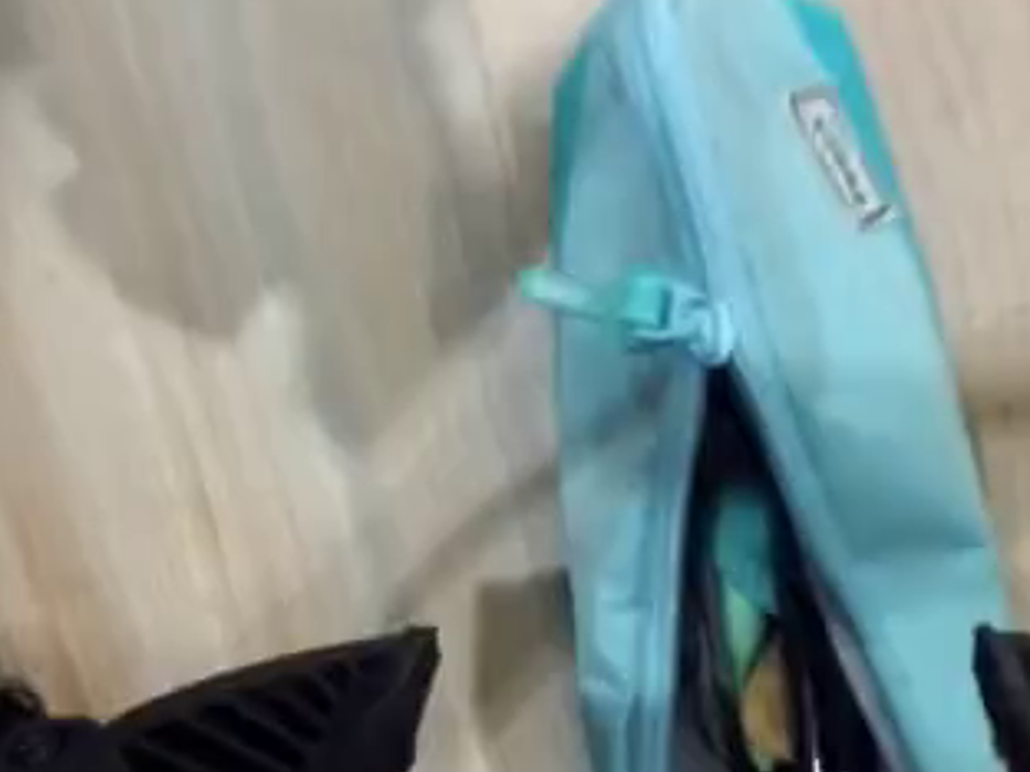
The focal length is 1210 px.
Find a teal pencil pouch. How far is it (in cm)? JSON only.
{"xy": [853, 509], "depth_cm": 24.7}
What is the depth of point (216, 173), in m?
0.333
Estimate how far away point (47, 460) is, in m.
0.353
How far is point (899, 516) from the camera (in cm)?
25.6
